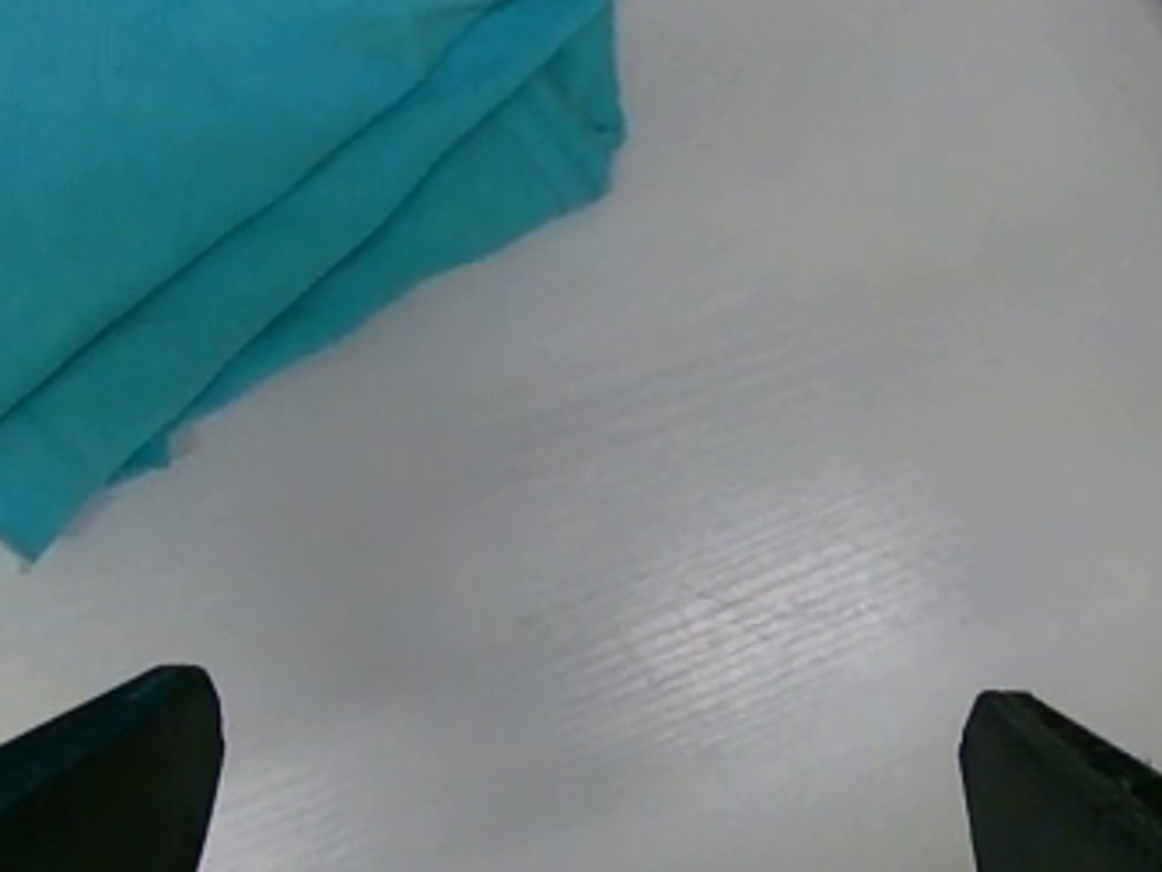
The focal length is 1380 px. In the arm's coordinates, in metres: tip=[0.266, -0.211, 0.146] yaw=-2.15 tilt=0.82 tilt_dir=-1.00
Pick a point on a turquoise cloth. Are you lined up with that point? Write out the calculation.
Turquoise cloth: pixel (15, 71)
Spot straight below the gripper: (335, 545)
Gap right in the picture ≈ -0.053 m
Gap up in the picture ≈ 0.083 m
Picture right, in the arm's axes = (cos(yaw), sin(yaw)) = (cos(-2.15), sin(-2.15)) = (-0.547, -0.837)
Picture up, in the arm's axes = (-sin(yaw), cos(yaw)) = (0.837, -0.547)
Move = gap right × picture right + gap up × picture up = -0.053 × (-0.547, -0.837) + 0.083 × (0.837, -0.547) = (0.098, -0.001) m
New position = tip + move = (0.266, -0.211) + (0.098, -0.001) = (0.364, -0.212) m
Length of the move = √(0.098² + (-0.001)²) = 0.098 m
Lined up (within 0.02 m)? 0.098 ≥ 0.02, so no
